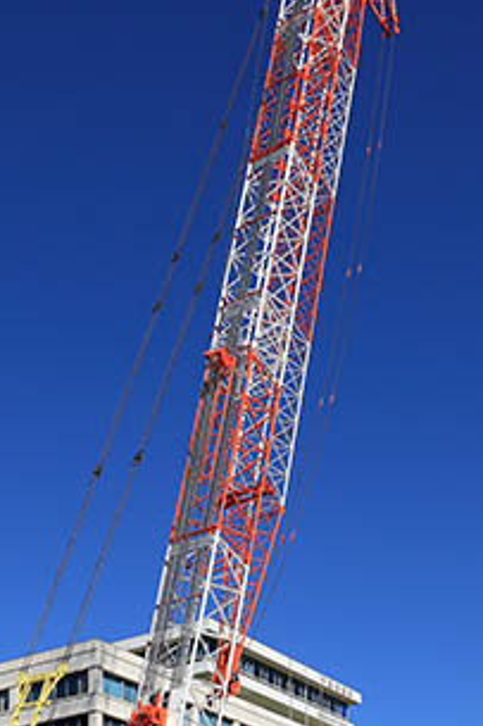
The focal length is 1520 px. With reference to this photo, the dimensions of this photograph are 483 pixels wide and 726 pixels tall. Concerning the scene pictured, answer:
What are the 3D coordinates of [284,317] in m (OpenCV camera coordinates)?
(1.72, -1.81, 61.94)

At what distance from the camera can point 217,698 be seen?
6232 cm

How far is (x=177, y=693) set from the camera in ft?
200

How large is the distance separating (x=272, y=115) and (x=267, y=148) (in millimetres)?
1509

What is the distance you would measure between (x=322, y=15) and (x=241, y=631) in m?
25.2

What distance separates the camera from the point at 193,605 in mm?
60159

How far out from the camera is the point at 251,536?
59.7 meters

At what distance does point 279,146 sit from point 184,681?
22025 mm

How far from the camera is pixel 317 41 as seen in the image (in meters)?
63.2

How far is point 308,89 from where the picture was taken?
6286 centimetres

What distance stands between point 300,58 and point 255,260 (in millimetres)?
8339

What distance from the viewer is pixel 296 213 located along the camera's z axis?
6257 cm

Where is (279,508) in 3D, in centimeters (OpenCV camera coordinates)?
(150, 570, 5956)

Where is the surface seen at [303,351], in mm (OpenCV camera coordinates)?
(2495, -466, 61934)

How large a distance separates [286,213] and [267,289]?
3.64m

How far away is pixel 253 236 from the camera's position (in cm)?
6248

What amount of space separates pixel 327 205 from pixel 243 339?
262 inches

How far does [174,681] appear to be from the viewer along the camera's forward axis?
6131 centimetres
